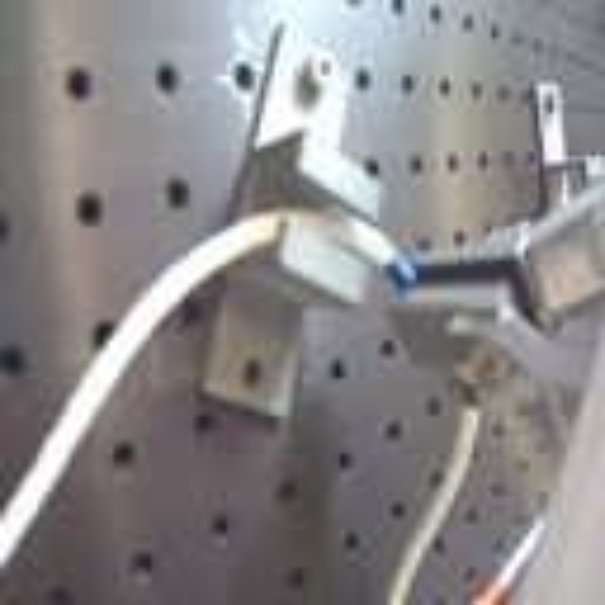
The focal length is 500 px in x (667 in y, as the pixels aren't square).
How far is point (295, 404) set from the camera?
0.155 metres

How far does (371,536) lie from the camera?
17.8cm

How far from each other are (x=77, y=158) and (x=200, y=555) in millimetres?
89

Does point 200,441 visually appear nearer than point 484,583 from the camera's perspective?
Yes

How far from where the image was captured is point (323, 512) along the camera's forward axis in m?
0.163

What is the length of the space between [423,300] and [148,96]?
8.2 centimetres

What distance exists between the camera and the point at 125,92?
0.120 m

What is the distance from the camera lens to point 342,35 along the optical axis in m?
0.164

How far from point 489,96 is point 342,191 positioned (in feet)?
0.431

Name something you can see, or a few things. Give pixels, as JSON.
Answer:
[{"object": "cable", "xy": [120, 342]}]

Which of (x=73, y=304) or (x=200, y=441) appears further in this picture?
(x=200, y=441)

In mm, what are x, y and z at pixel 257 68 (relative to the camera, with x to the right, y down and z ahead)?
(-15, -54, 144)

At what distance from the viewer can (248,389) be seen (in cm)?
14.1

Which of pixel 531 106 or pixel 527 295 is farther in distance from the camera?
pixel 531 106

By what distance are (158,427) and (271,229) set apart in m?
0.050

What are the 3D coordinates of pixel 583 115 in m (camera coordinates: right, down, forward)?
(0.190, -0.098, 0.297)

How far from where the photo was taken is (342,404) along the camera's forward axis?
6.58 inches

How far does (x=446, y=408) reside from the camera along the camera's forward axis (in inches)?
7.97
